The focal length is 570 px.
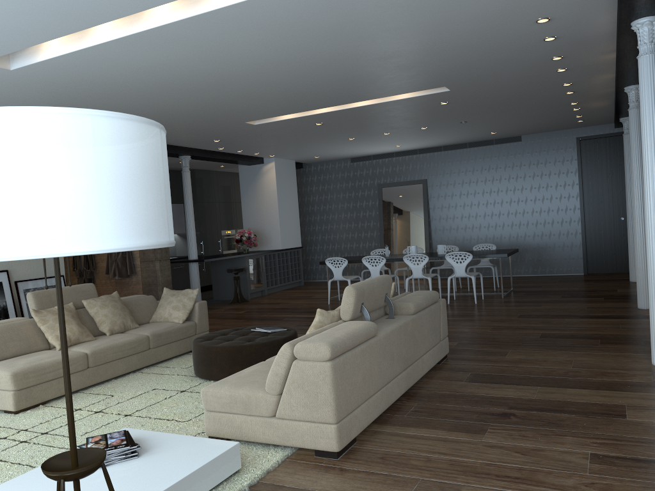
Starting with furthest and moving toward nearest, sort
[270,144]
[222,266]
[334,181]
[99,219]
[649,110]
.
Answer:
[334,181]
[222,266]
[270,144]
[649,110]
[99,219]

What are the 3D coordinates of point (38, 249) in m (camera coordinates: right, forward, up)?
(-0.70, 1.38, -0.01)

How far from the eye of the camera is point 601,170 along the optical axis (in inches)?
452

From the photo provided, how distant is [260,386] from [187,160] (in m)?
7.81

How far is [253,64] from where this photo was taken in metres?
5.48

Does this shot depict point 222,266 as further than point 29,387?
Yes

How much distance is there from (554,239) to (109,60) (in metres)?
9.68

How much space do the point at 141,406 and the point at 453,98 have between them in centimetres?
561

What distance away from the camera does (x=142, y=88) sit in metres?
6.07

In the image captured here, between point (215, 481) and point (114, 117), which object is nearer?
point (114, 117)

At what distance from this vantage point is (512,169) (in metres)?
12.2

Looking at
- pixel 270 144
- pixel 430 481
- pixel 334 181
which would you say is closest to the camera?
pixel 430 481

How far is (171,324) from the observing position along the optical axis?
6520 millimetres

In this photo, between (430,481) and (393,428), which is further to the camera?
(393,428)

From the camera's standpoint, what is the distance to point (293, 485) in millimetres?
3064

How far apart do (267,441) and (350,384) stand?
64 cm

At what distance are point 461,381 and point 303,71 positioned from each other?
3433 millimetres

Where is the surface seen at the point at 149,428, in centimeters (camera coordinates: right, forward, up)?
(-129, 412, -133)

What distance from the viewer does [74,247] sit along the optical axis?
55.7 inches

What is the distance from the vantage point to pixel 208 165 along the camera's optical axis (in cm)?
1331

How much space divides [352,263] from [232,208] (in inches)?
221

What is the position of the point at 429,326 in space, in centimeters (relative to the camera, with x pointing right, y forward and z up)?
(91, 505, -72)

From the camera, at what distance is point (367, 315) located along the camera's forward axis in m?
4.18
